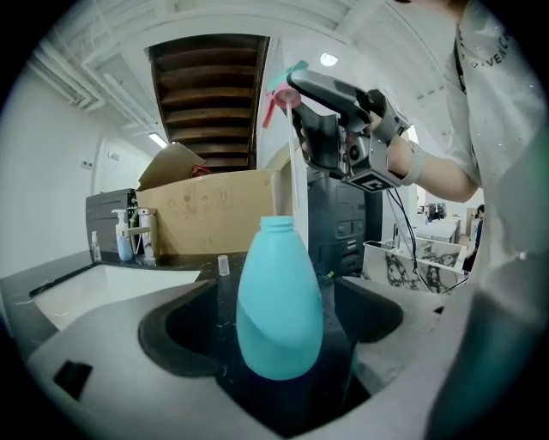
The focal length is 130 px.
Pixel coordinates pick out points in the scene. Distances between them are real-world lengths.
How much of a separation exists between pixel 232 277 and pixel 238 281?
24mm

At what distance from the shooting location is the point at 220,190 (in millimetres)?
381

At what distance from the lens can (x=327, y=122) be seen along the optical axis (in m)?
0.158

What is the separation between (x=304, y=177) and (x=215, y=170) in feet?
6.909

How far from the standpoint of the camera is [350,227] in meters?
0.900

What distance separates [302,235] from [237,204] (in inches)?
17.61

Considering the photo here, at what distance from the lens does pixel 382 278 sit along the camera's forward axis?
0.477 meters

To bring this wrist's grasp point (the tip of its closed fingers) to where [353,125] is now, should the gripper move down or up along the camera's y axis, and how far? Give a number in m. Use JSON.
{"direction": "up", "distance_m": 0.176}

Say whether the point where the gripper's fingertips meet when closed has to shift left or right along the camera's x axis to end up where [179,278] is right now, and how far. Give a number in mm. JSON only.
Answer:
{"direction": "left", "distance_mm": 245}

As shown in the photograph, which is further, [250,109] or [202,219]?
[250,109]

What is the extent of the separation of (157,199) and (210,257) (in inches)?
10.69

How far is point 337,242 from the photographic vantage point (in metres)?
0.871

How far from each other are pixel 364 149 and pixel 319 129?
7.3 centimetres

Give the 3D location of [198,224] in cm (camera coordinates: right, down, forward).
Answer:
(-25.7, 2.2, 39.1)

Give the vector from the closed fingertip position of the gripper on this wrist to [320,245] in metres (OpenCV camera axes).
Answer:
(0.313, 0.145, 0.793)

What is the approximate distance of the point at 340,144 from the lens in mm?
167

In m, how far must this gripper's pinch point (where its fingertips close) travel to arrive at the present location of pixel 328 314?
0.115

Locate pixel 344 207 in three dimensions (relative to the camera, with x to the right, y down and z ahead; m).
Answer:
(0.496, -0.077, 0.877)

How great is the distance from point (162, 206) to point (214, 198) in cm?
19.2

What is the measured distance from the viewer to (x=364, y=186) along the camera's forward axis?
0.551ft

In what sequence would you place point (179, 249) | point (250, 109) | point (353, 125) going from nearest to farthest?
1. point (353, 125)
2. point (179, 249)
3. point (250, 109)

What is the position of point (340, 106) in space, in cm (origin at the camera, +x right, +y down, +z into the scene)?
(7.5, -12.9, 11.3)

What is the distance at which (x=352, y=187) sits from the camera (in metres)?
0.895

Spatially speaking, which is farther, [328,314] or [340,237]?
[340,237]

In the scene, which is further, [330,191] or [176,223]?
[330,191]

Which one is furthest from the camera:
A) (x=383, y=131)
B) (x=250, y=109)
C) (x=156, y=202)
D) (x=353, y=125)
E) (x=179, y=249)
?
(x=250, y=109)

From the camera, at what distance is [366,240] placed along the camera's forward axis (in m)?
0.970
